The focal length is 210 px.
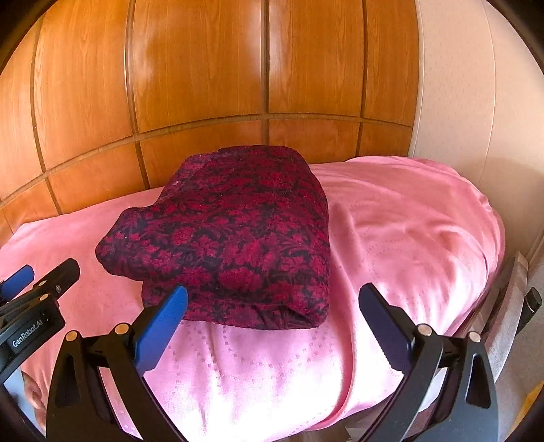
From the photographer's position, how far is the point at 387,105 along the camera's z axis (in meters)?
0.683

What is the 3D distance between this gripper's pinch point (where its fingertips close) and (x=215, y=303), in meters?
0.057

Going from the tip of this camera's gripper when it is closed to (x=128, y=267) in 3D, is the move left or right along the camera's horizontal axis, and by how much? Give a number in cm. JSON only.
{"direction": "left", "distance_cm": 11.2}

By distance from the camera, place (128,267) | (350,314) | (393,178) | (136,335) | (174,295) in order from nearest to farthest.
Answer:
(136,335)
(174,295)
(128,267)
(350,314)
(393,178)

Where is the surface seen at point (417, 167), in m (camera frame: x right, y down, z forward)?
(0.495, -0.199, 0.560)

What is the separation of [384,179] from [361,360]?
483 mm

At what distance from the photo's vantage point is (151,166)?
1.982 ft

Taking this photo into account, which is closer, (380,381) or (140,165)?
(380,381)

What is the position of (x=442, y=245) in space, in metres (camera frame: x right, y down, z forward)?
(0.316, 0.036, 0.288)

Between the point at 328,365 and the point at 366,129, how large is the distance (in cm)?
86.5

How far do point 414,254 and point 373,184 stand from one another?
24.1 cm

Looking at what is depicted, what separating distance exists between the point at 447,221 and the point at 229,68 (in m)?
0.729

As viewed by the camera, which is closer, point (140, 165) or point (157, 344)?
point (157, 344)

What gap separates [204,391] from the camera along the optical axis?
0.452 feet

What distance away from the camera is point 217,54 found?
0.469 m

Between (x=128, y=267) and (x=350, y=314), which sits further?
(x=350, y=314)

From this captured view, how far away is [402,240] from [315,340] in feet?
0.768

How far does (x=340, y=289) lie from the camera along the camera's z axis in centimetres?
23.5

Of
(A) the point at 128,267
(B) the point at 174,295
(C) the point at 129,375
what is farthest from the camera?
(A) the point at 128,267

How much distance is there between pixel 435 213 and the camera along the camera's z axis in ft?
1.208

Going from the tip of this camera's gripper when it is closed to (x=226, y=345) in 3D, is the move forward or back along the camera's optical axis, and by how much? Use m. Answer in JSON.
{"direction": "forward", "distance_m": 0.051}

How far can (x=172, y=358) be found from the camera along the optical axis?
0.161m

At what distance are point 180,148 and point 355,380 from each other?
2.362 feet

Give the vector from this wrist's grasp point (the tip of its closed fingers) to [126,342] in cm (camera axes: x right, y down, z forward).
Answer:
(-5.6, 0.8, -7.2)

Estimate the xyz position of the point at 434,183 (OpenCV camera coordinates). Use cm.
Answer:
(49.7, -13.2, 48.3)

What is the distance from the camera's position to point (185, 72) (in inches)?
18.56

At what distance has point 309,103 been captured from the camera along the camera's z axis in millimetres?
648
